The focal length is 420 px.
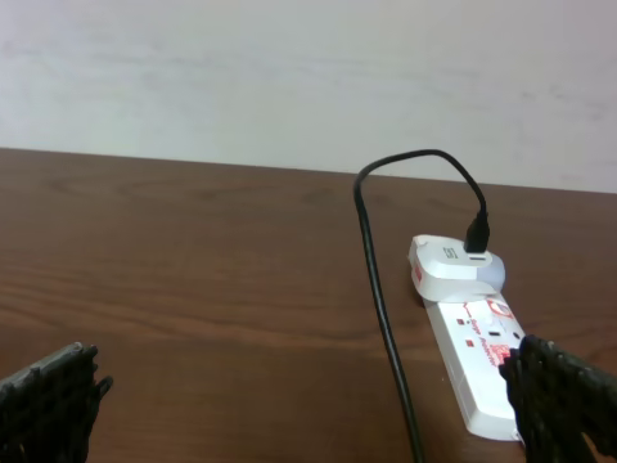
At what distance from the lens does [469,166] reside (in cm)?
59.6

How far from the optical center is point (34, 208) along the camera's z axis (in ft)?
1.511

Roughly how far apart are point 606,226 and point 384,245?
11.30 inches

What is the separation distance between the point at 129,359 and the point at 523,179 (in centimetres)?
56.0

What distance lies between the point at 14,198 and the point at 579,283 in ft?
2.031

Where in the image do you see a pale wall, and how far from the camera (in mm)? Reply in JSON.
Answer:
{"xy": [270, 77], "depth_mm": 545}

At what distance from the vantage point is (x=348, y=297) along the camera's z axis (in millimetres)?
367

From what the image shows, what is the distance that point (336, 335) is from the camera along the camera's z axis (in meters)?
0.328

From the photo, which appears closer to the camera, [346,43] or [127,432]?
[127,432]

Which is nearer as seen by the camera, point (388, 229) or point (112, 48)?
point (388, 229)

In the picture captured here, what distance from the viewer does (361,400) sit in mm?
278

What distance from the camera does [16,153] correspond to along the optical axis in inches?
23.20

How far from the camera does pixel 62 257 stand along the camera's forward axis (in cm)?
38.8

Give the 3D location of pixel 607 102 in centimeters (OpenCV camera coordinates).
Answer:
(38.4, -16.6, 54.6)

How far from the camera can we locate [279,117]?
571mm

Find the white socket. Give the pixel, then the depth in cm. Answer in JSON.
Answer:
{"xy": [480, 354], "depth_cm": 28.8}

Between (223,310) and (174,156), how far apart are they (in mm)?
339

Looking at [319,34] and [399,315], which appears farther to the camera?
[319,34]

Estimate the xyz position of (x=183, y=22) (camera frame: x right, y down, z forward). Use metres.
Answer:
(-0.158, -0.263, 0.515)
